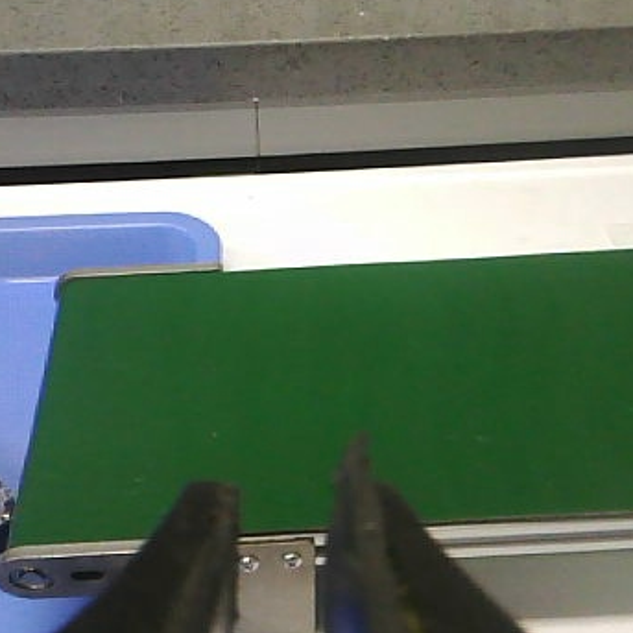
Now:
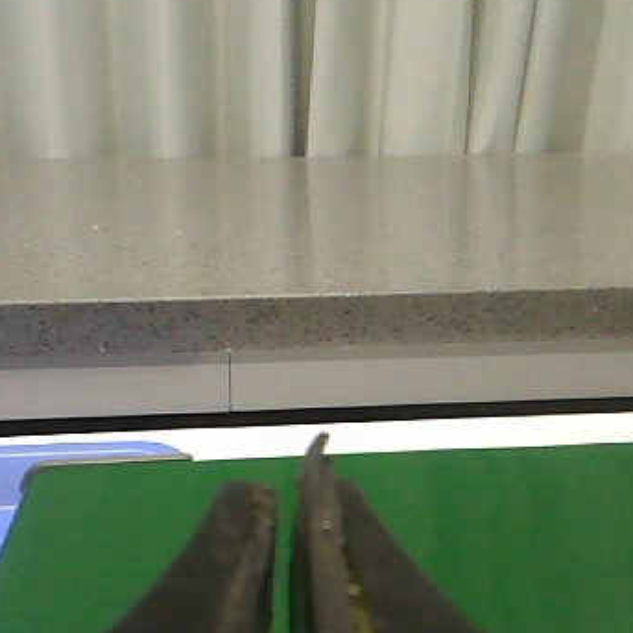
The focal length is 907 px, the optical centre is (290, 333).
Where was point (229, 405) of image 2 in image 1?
[257, 150]
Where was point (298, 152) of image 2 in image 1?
out of view
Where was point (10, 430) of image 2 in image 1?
[34, 177]
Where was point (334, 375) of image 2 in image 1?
[368, 120]
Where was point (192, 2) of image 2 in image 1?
out of view
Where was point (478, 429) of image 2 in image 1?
[517, 177]
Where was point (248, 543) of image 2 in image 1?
on the gripper
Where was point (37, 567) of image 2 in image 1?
[80, 404]
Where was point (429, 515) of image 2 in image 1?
[456, 345]
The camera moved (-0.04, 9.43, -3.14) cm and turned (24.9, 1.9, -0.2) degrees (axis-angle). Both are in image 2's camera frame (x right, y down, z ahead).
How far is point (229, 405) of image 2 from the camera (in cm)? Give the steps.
Match in image 1: (257, 150)
Lens distortion: small
Without the rotation = (257, 150) rotated by (-24.9, -1.9, 0.2) degrees = (226, 551)
Parallax in y = 551 − 405 = 146 px
Pixels from centre = 551 − 333 = 218 px
Depth = (focal length × move down − pixels from centre × move ahead) ÷ parallax = (907 × 9.43 − 218 × (-3.14)) ÷ 146 = (8553.01 − (-684.52)) ÷ 146 = 9237.53 ÷ 146 = 63.3 cm
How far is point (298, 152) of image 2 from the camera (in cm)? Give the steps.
Match in image 1: out of view, so can't triangulate
Depth ≈ 109.4 cm
